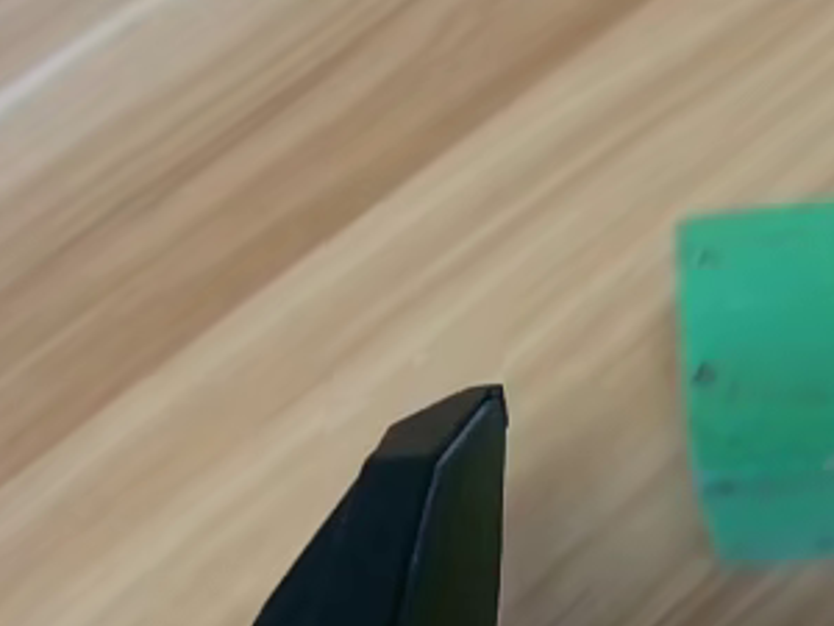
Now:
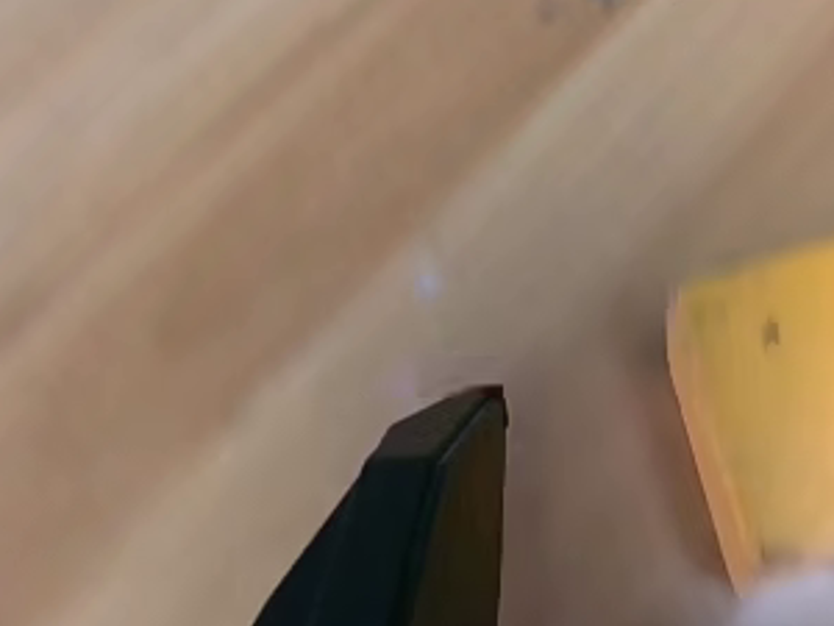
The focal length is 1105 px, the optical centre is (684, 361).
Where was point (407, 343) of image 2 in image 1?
out of view
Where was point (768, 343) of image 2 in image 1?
moved
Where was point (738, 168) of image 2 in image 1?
out of view
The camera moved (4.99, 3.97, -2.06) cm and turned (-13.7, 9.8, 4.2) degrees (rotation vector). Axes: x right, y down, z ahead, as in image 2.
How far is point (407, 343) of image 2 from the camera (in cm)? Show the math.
Same point in image 1: out of view, so can't triangulate
Depth ≈ 18.2 cm
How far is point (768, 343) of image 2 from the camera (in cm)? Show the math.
Same point in image 1: it moved, so can't triangulate
Depth ≈ 14.4 cm
